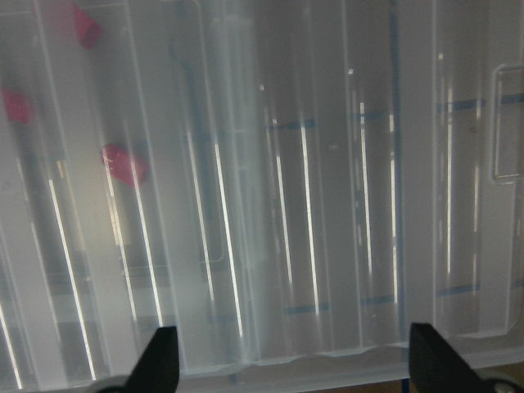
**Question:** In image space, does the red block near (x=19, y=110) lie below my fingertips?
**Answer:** No.

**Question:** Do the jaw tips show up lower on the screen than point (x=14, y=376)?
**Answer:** No.

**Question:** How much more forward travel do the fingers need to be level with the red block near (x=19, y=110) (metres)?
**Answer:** 0.136 m.

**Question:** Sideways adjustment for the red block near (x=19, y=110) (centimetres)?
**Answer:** 19.7 cm left.

